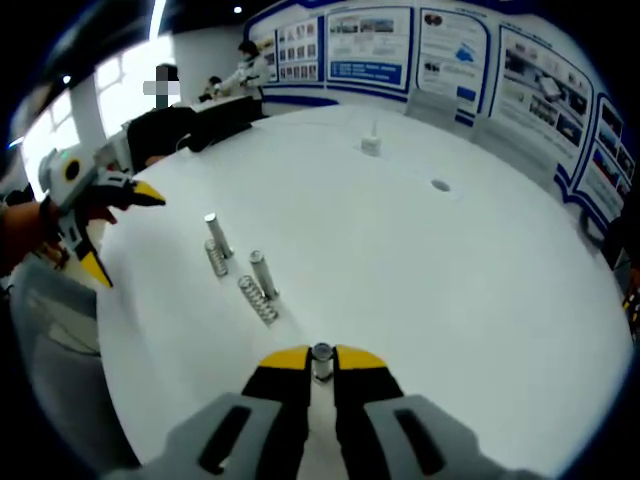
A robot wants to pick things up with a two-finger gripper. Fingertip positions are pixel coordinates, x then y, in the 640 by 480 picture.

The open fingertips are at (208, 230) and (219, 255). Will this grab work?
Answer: Yes

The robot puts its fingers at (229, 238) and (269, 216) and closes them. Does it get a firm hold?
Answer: No

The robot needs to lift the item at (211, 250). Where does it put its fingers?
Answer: [[200, 248], [236, 225]]

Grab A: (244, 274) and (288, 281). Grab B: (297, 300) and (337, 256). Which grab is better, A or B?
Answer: A

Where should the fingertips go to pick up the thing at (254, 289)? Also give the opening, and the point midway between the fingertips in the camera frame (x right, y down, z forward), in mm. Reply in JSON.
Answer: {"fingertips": [[234, 294], [278, 254]], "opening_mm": 56, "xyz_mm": [-58, 23, 178]}

